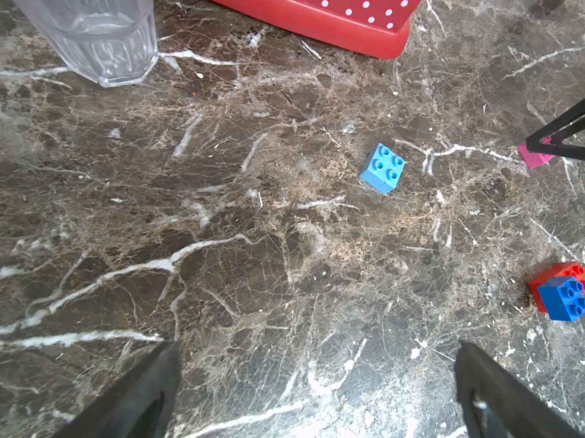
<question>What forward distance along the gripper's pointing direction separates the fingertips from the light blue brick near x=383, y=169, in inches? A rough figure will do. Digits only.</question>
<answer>7</answer>
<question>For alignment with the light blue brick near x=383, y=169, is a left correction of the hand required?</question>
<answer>no</answer>
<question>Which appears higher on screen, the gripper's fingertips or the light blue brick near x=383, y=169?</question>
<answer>the light blue brick near x=383, y=169</answer>
